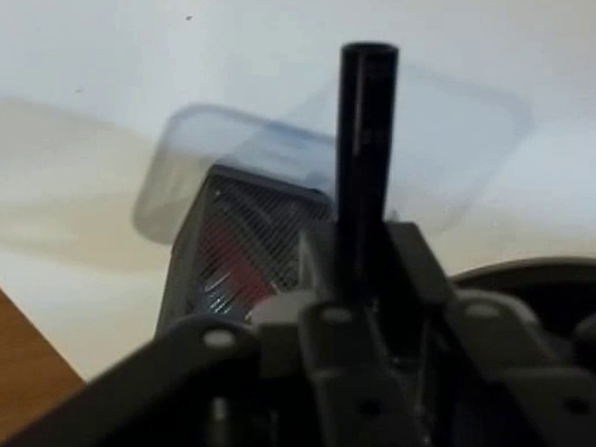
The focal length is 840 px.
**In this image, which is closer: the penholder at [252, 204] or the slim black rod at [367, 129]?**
The slim black rod.

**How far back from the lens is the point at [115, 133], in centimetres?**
About 40.9cm.

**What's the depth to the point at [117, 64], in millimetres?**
About 378mm.

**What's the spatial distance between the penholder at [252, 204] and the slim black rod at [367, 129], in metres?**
About 0.280m.

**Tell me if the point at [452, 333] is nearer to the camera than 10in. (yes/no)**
Yes.

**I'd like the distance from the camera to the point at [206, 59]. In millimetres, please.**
About 380mm.

